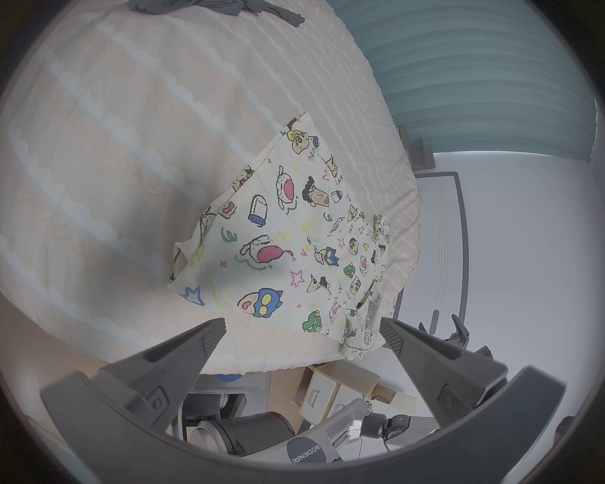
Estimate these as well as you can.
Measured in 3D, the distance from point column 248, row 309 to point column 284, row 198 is 15.3 centimeters.
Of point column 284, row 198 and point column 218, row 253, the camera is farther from point column 284, row 198.
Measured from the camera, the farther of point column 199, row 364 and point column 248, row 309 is point column 248, row 309.
